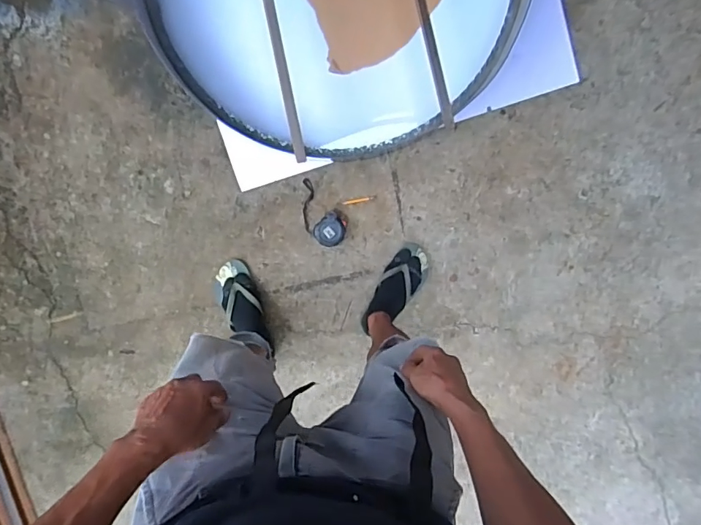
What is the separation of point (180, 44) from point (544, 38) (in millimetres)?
923

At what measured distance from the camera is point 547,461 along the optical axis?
54.01 inches

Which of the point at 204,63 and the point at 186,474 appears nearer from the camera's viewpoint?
the point at 186,474

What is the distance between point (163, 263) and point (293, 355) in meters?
0.44

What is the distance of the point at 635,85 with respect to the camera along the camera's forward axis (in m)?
1.19

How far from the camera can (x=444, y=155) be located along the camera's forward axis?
1227 mm

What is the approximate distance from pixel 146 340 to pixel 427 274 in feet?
2.60

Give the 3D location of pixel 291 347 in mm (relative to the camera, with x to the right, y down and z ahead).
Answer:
(-165, 236, 1314)

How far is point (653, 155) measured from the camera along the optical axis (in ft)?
4.04

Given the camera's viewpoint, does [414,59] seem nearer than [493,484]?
No

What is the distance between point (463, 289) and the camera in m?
1.29

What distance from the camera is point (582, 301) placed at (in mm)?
1291

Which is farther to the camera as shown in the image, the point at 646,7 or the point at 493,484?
the point at 646,7

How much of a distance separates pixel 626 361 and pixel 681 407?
209mm

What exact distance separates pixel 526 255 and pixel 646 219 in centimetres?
32.6

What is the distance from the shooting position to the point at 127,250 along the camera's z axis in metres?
1.26

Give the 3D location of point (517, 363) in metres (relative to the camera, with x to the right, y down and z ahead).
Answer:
(0.468, 0.284, 1.325)

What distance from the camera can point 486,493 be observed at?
1.551 ft

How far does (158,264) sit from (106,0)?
0.68m

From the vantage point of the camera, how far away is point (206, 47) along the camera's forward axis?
1245mm

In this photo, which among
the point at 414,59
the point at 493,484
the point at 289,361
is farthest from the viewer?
the point at 289,361

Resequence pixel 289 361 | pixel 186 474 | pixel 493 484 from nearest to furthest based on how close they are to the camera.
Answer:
pixel 493 484 < pixel 186 474 < pixel 289 361

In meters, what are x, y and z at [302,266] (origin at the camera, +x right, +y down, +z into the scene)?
(-0.129, 0.012, 1.278)
